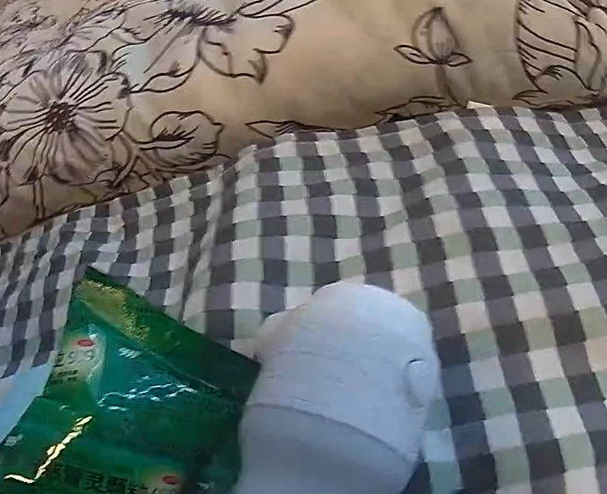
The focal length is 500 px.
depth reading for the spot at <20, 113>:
25 centimetres
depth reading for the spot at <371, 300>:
11 centimetres
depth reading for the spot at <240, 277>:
17 centimetres
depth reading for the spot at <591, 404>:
12 centimetres
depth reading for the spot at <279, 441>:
9 centimetres
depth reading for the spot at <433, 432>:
12 centimetres
